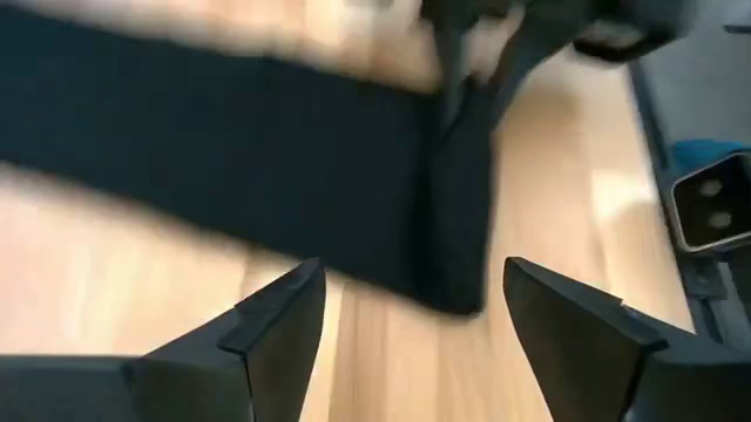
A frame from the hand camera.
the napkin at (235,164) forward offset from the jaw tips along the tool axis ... 0.094 meters
